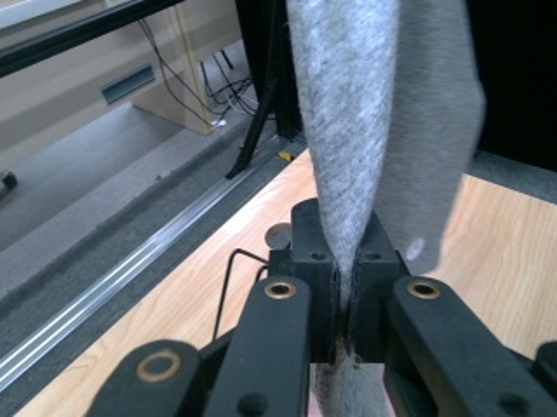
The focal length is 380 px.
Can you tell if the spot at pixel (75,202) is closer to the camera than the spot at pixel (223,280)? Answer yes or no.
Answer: No
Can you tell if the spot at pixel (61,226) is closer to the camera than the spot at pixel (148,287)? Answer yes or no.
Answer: No
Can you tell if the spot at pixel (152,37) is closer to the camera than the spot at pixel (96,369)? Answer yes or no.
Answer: No
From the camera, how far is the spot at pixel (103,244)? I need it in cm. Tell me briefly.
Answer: Roughly 132 centimetres.
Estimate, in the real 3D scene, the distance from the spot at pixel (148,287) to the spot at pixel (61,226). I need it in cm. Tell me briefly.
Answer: roughly 47 centimetres
